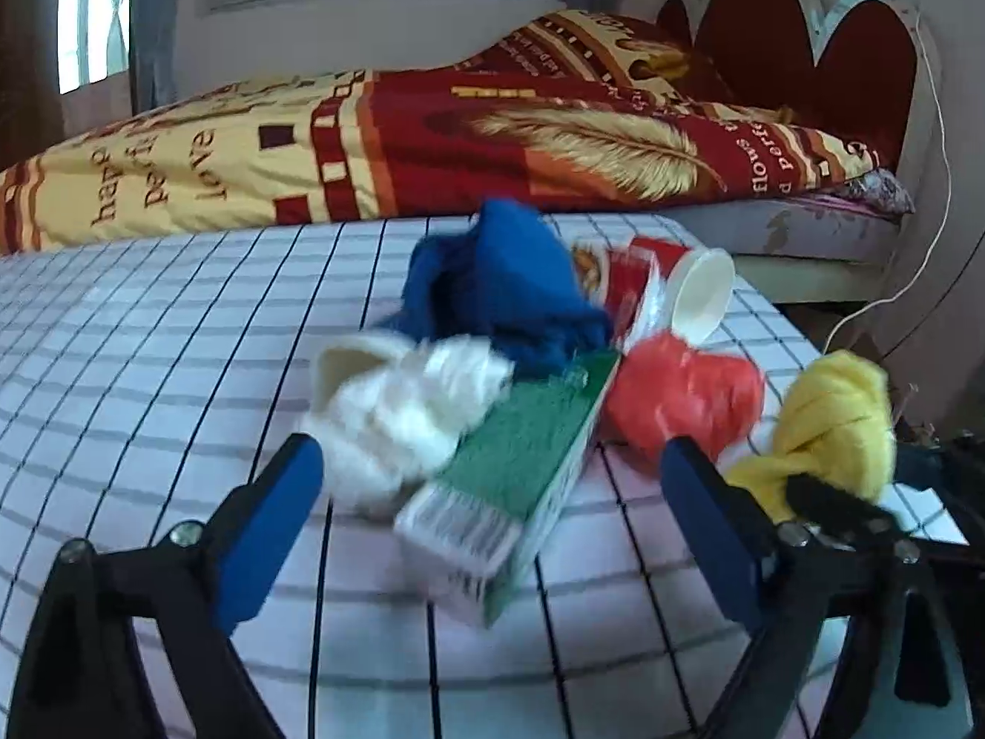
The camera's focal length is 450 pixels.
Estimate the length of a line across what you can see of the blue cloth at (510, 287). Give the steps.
Physical size ≈ 9.2 cm
Endpoints: (413, 252), (612, 325)
Apparent size = √((612 - 413)² + (325 - 252)²) = 212 px
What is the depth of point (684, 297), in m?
0.284
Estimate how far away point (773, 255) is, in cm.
65.7
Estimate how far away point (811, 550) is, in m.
0.060
